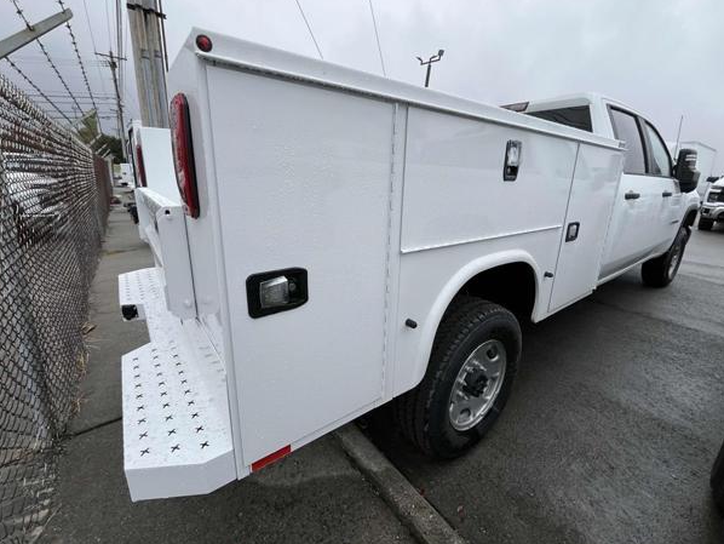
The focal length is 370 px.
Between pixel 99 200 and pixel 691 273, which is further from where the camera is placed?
pixel 99 200

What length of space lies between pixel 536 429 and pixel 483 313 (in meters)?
1.04

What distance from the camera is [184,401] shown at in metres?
1.38

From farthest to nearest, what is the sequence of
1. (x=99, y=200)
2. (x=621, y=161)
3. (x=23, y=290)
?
(x=99, y=200) → (x=621, y=161) → (x=23, y=290)

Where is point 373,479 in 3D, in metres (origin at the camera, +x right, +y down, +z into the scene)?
(0.06, 1.09, 1.96)

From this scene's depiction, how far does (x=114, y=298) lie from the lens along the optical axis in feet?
15.2

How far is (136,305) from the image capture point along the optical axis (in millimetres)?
2204

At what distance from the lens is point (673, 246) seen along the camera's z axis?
5.19m

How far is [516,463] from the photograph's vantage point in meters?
2.16

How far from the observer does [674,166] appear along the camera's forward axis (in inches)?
169

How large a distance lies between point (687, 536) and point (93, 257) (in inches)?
279

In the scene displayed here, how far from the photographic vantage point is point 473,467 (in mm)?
2133

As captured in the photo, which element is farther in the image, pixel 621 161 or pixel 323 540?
pixel 621 161

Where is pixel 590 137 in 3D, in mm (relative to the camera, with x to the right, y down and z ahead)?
(1539, -909, 2469)

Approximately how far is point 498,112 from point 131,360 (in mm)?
2029

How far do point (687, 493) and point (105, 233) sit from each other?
11410 mm

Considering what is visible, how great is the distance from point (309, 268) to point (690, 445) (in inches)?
108

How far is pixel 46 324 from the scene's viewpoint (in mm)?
2565

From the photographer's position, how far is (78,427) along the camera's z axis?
2366 millimetres

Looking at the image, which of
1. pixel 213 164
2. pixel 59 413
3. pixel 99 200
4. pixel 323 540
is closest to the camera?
pixel 213 164

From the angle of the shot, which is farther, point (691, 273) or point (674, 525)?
point (691, 273)

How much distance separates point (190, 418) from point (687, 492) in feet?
8.30

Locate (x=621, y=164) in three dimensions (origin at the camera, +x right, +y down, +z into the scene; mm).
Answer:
(2133, -889, 3013)
